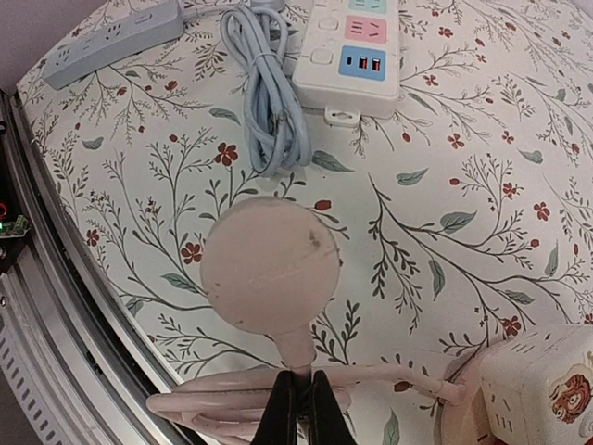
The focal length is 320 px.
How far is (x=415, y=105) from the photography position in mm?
233

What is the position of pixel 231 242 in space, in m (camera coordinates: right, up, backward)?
(-0.016, -0.005, -0.072)

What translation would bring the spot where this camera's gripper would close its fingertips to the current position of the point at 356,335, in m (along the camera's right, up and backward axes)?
(0.036, -0.019, -0.096)

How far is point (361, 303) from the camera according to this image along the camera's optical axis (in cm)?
19.5

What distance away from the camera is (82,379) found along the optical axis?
0.186 m

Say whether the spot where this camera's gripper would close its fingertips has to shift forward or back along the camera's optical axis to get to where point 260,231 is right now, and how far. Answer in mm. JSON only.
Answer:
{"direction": "back", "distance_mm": 20}

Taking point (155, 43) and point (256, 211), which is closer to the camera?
point (256, 211)

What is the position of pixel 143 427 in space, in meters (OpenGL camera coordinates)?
(-0.112, -0.150, -0.177)

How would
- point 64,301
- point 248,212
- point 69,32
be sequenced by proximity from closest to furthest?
point 248,212
point 64,301
point 69,32

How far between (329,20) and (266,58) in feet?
0.223

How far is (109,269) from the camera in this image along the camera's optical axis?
0.210 meters

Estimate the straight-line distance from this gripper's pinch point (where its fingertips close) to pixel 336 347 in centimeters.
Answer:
10.1

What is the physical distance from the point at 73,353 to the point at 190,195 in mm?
162

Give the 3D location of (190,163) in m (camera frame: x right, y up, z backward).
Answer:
(-0.082, 0.044, -0.229)

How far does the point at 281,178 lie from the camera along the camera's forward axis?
22.1 centimetres

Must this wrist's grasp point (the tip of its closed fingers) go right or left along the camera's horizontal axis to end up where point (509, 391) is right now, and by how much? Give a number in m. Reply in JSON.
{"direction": "right", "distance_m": 0.100}

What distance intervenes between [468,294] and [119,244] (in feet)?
0.837

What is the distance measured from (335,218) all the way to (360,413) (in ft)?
0.429

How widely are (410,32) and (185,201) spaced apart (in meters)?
0.259

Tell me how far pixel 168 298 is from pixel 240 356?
2.52 inches

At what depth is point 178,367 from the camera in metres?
0.189

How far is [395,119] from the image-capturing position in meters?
0.231

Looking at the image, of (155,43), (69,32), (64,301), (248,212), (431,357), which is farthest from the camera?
(69,32)

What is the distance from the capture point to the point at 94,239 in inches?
8.54

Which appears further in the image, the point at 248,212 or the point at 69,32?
the point at 69,32

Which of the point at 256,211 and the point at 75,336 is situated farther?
the point at 75,336

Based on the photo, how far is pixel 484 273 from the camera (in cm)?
19.4
